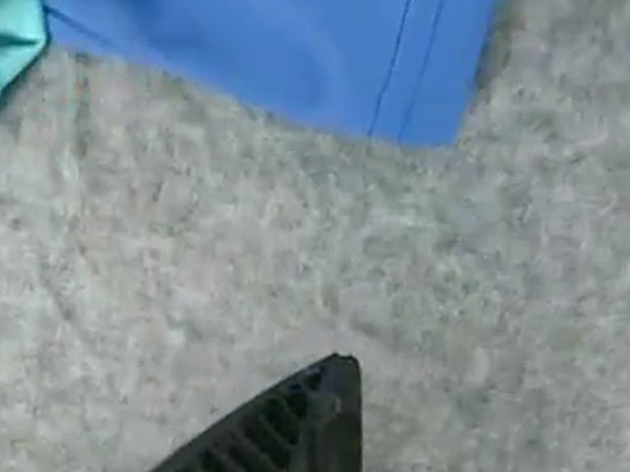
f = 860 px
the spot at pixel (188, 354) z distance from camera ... 23 centimetres
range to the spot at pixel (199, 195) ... 22 centimetres
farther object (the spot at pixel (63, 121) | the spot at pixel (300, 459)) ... the spot at pixel (63, 121)
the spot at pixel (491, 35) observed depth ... 20 centimetres
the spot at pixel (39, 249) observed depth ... 23 centimetres
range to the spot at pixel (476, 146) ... 21 centimetres
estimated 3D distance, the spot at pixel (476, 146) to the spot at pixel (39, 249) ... 11 centimetres
